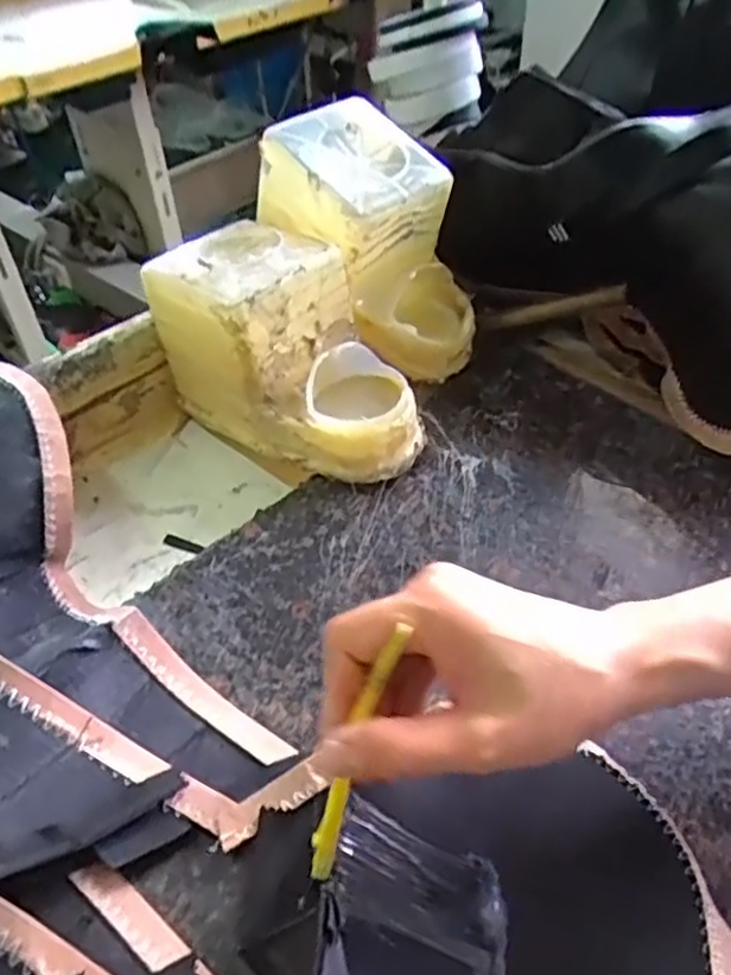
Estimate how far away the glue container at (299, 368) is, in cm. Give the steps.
Endpoints: (239, 221), (370, 483)
Real size ≈ 20.6 cm
Size in the image = √((370 - 239)² + (483 - 221)²) = 293 px
Focal length ≈ 730 px
Depth = focal length · real size / size in the image = 730 · 20.6 / 293 = 51.3 cm
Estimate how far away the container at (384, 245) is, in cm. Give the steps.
Endpoints: (265, 129), (468, 362)
Real size ≈ 24.0 cm
Size in the image = √((468 - 265)² + (362 - 129)²) = 309 px
Depth = focal length · real size / size in the image = 730 · 24.0 / 309 = 56.7 cm
